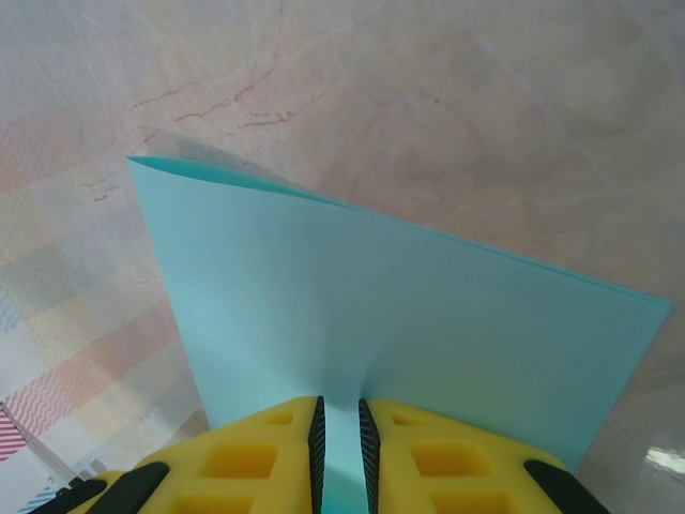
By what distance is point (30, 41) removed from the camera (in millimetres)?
97

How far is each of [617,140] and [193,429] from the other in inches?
6.67

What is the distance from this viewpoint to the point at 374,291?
0.240 ft

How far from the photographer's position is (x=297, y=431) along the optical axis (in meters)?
0.072

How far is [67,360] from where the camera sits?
0.755ft

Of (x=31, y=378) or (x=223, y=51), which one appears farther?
(x=31, y=378)

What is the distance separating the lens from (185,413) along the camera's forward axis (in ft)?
0.529

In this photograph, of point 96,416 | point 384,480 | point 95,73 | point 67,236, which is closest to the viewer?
point 384,480

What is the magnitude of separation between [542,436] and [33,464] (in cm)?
79.4

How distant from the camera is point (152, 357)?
15.2 cm

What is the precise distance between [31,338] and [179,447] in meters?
0.248

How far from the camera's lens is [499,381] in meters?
0.068

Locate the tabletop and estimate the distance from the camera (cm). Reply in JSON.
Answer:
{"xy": [429, 96], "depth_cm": 5.2}

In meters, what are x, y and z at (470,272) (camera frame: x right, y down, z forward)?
(0.019, 0.002, 0.061)

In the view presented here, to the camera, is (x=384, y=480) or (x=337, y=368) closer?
(x=384, y=480)

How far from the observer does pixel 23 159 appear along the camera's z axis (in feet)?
0.435

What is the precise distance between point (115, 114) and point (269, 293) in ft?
0.173

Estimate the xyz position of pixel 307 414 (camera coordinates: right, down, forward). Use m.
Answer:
(-0.006, 0.029, 0.079)
